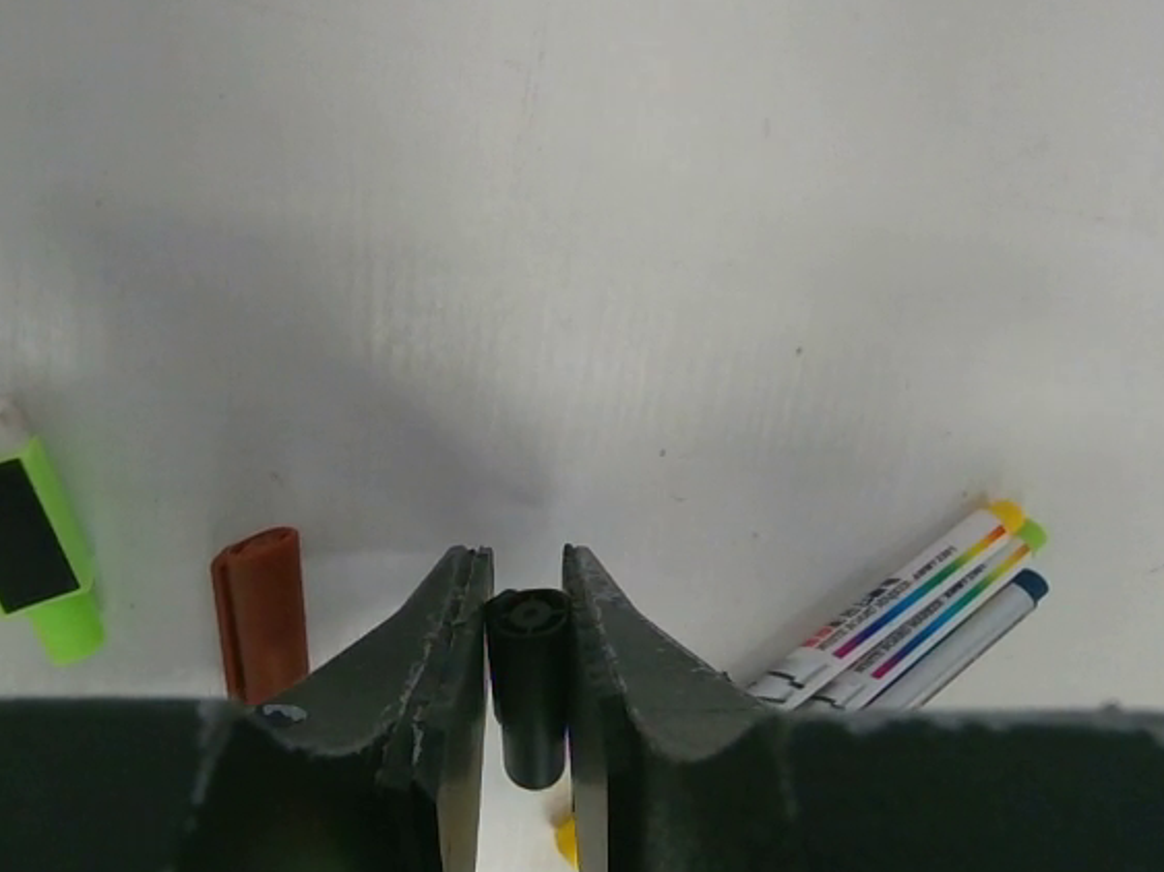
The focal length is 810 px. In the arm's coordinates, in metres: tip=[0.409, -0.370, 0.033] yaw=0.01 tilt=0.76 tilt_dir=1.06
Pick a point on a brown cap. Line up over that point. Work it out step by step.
Brown cap: at (257, 571)
Going straight down, the gripper lands at: (503, 544)
Offset right in the picture ~ -0.046 m
Offset up in the picture ~ 0.003 m
Picture right, in the arm's axes = (cos(yaw), sin(yaw)) = (cos(0.01), sin(0.01)) = (1.000, 0.010)
Picture up, in the arm's axes = (-sin(yaw), cos(yaw)) = (-0.010, 1.000)
Move = offset right * picture right + offset up * picture up = -0.046 * (1.000, 0.010) + 0.003 * (-0.010, 1.000) = (-0.046, 0.003) m
Target = tip + move = (0.409, -0.370) + (-0.046, 0.003) = (0.363, -0.367) m
Distance to move = sqrt((-0.046)**2 + 0.003**2) = 0.046 m
Already lined up (within 0.02 m)? 0.046 >= 0.02, so no
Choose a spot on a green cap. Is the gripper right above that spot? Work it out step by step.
Green cap: at (67, 623)
Going straight down, the gripper lands at: (503, 544)
Offset right in the picture ~ -0.075 m
Offset up in the picture ~ -0.001 m
Picture right, in the arm's axes = (cos(yaw), sin(yaw)) = (cos(0.01), sin(0.01)) = (1.000, 0.010)
Picture up, in the arm's axes = (-sin(yaw), cos(yaw)) = (-0.010, 1.000)
Move = offset right * picture right + offset up * picture up = -0.075 * (1.000, 0.010) + (-0.001) * (-0.010, 1.000) = (-0.075, -0.002) m
Target = tip + move = (0.409, -0.370) + (-0.075, -0.002) = (0.334, -0.372) m
Distance to move = sqrt((-0.075)**2 + (-0.002)**2) = 0.075 m
Lined up (within 0.02 m)? 0.075 >= 0.02, so no
